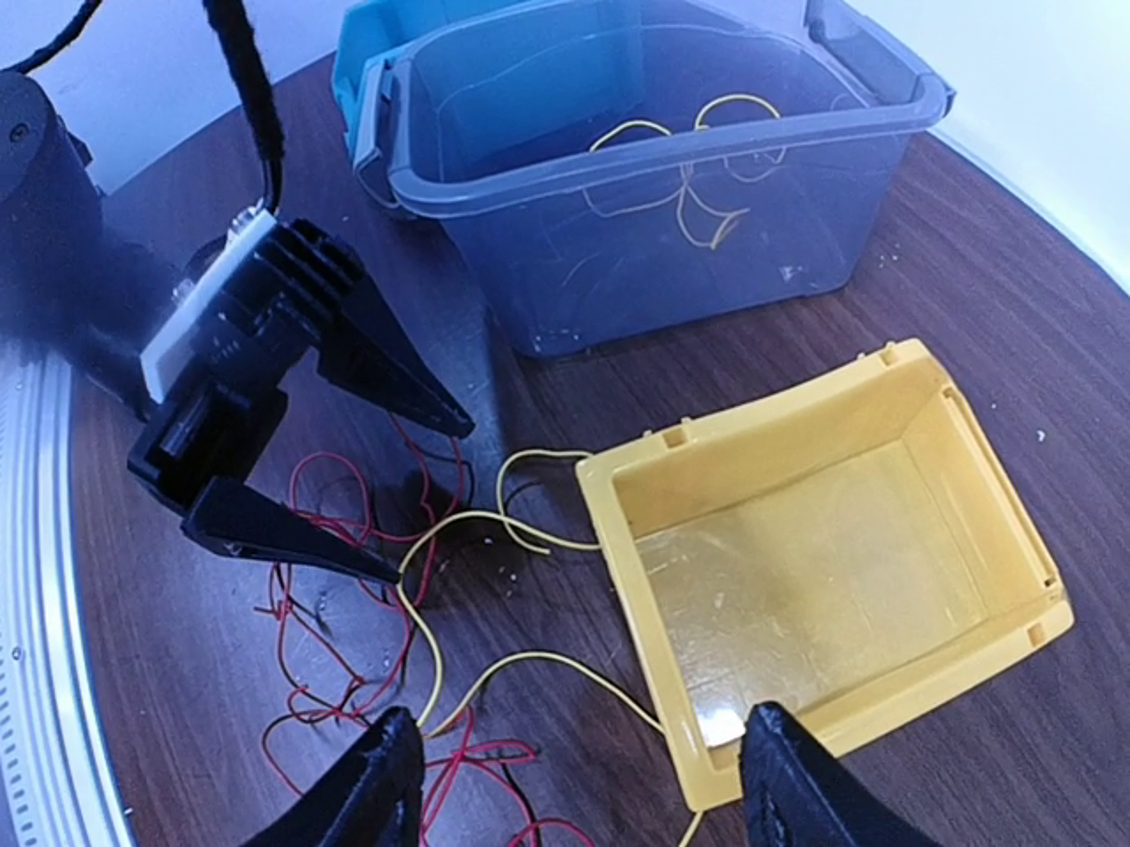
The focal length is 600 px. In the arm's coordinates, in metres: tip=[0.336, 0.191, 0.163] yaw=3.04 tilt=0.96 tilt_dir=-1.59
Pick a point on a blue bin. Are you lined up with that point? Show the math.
Blue bin: at (602, 228)
Spot straight below the gripper: (631, 741)
Error right in the image ~ 0.004 m
Error up in the image ~ 0.184 m
Image right, in the arm's axes = (cos(yaw), sin(yaw)) = (cos(3.04), sin(3.04)) = (-0.995, 0.101)
Image up, in the arm's axes = (-sin(yaw), cos(yaw)) = (-0.101, -0.995)
Move = error right * image right + error up * image up = 0.004 * (-0.995, 0.101) + 0.184 * (-0.101, -0.995) = (-0.023, -0.183) m
Goal = tip + move = (0.336, 0.191) + (-0.023, -0.183) = (0.313, 0.008) m
Length of the move = sqrt((-0.023)**2 + (-0.183)**2) = 0.184 m
Lined up (within 0.02 m)? 0.184 >= 0.02, so no
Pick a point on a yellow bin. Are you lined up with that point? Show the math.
Yellow bin: at (825, 551)
Spot straight below the gripper: (631, 741)
Error right in the image ~ 0.090 m
Error up in the image ~ 0.075 m
Image right, in the arm's axes = (cos(yaw), sin(yaw)) = (cos(3.04), sin(3.04)) = (-0.995, 0.101)
Image up, in the arm's axes = (-sin(yaw), cos(yaw)) = (-0.101, -0.995)
Move = error right * image right + error up * image up = 0.090 * (-0.995, 0.101) + 0.075 * (-0.101, -0.995) = (-0.097, -0.066) m
Goal = tip + move = (0.336, 0.191) + (-0.097, -0.066) = (0.239, 0.125) m
Length of the move = sqrt((-0.097)**2 + (-0.066)**2) = 0.117 m
Lined up (within 0.02 m)? 0.117 >= 0.02, so no
